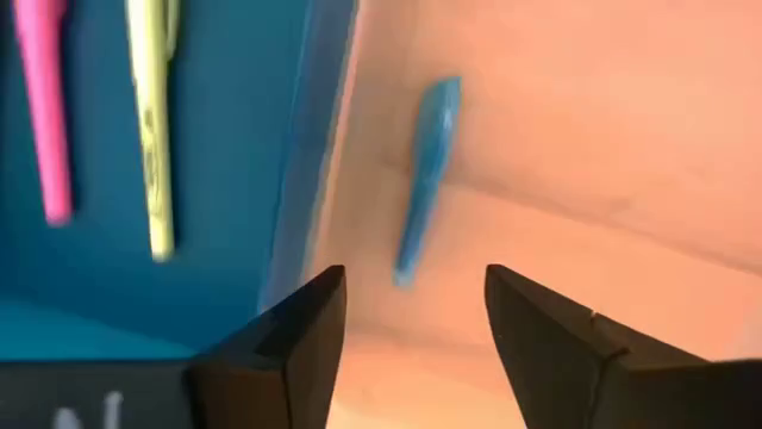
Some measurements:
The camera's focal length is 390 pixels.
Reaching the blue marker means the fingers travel 1 centimeter to the right, 2 centimeters up and 6 centimeters forward.
